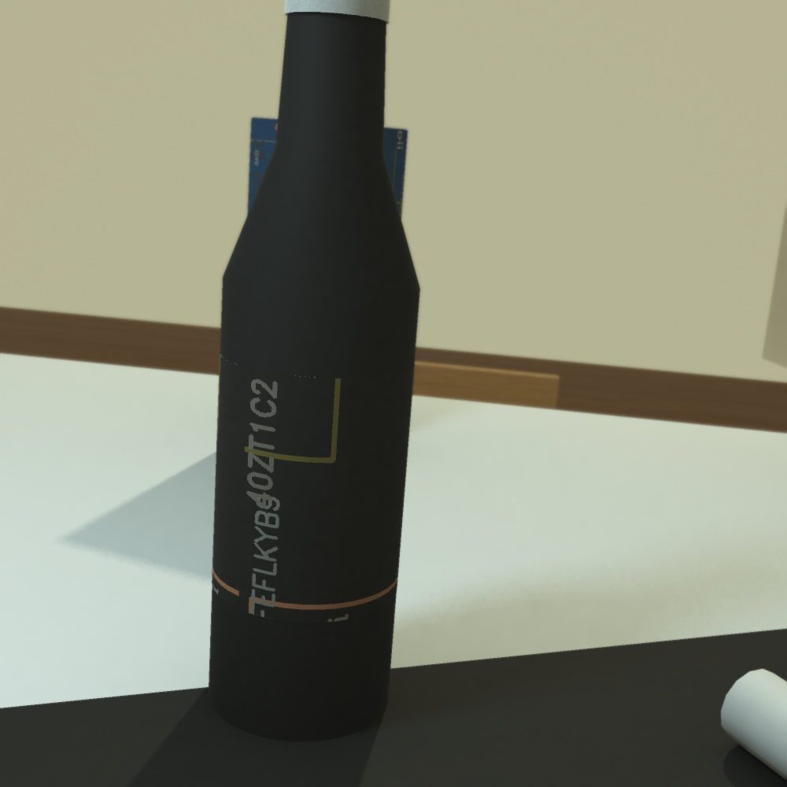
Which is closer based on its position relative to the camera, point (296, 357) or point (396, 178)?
point (296, 357)

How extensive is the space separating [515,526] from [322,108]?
0.950ft

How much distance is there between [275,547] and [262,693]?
0.158 ft

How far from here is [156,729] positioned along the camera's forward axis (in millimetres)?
324

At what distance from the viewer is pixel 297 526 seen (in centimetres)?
30.6

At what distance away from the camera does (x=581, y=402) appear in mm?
4067

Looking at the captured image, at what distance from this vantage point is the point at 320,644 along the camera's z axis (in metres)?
0.32

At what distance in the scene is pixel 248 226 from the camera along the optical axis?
30.5 cm

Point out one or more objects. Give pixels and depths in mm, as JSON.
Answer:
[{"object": "bottle", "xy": [315, 400], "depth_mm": 298}]

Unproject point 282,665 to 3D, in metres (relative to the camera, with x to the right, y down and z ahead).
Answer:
(-0.033, 0.082, 0.317)

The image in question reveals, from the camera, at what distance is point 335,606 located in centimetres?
31.5

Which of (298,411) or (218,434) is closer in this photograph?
(298,411)

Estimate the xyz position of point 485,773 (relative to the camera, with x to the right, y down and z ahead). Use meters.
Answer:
(0.027, 0.113, 0.314)

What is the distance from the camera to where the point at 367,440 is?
30.6 centimetres

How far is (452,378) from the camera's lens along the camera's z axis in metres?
3.12

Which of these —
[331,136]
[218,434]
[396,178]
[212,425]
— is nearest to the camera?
[331,136]

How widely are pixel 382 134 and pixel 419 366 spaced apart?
9.262ft

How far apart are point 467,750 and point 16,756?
0.440ft
